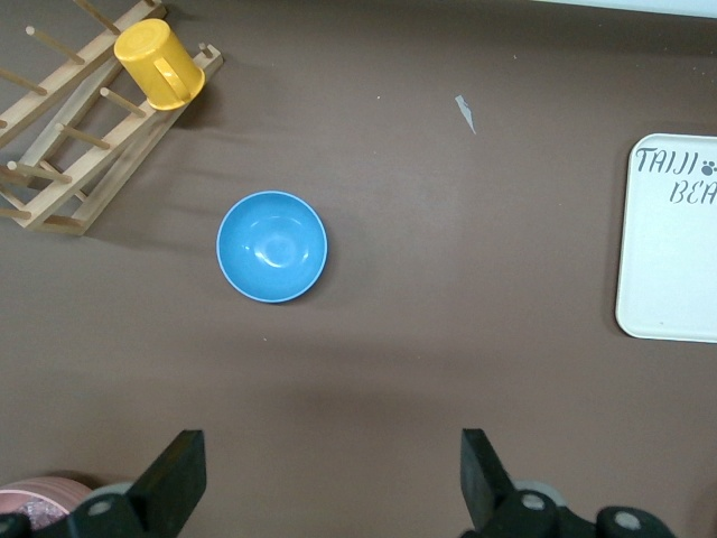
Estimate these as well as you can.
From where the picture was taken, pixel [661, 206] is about 56.1 centimetres away.
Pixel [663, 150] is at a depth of 55.8 centimetres.
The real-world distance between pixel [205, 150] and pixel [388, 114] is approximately 24.6 centimetres.
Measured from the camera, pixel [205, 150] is 57.4 centimetres away.
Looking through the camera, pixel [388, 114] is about 56.7 centimetres away.
